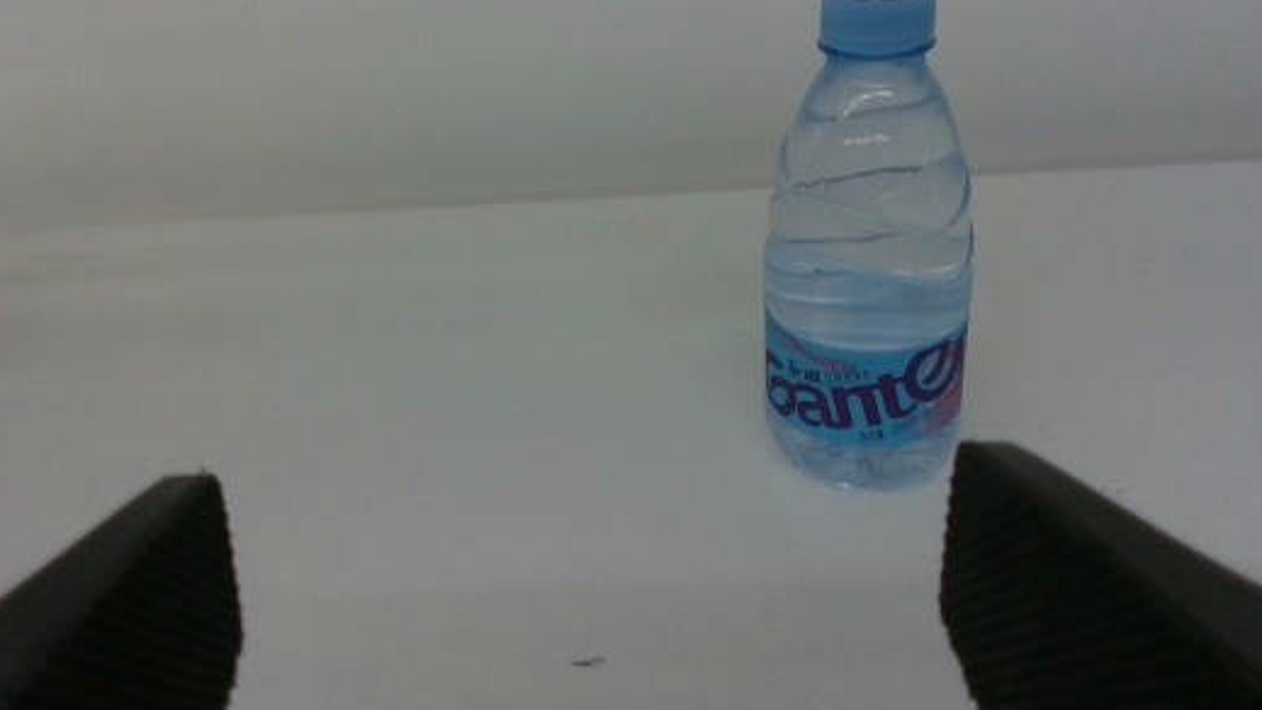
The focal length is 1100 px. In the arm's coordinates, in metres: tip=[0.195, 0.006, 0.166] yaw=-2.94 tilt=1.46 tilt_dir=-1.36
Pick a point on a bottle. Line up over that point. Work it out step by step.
Bottle: pixel (869, 256)
Where the gripper would land: below the image
Offset right in the image ≈ 0.084 m
Offset up in the image ≈ 0.205 m
Image right, in the arm's axes = (cos(yaw), sin(yaw)) = (cos(-2.94), sin(-2.94)) = (-0.980, -0.200)
Image up, in the arm's axes = (-sin(yaw), cos(yaw)) = (0.200, -0.980)
Move = offset right × image right + offset up × image up = 0.084 × (-0.980, -0.200) + 0.205 × (0.200, -0.980) = (-0.041, -0.218) m
Target = tip + move = (0.195, 0.006) + (-0.041, -0.218) = (0.154, -0.212) m
Length of the move = √((-0.041)² + (-0.218)²) = 0.222 m
Lined up already (within 0.02 m)? 0.222 ≥ 0.02, so no
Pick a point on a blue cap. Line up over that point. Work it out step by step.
Blue cap: pixel (879, 8)
Where the gripper would land: below the image
Offset right in the image ≈ 0.086 m
Offset up in the image ≈ 0.216 m
Image right, in the arm's axes = (cos(yaw), sin(yaw)) = (cos(-2.94), sin(-2.94)) = (-0.980, -0.200)
Image up, in the arm's axes = (-sin(yaw), cos(yaw)) = (0.200, -0.980)
Move = offset right × image right + offset up × image up = 0.086 × (-0.980, -0.200) + 0.216 × (0.200, -0.980) = (-0.041, -0.229) m
Target = tip + move = (0.195, 0.006) + (-0.041, -0.229) = (0.154, -0.223) m
Length of the move = √((-0.041)² + (-0.229)²) = 0.233 m
Lined up already (within 0.02 m)? 0.233 ≥ 0.02, so no
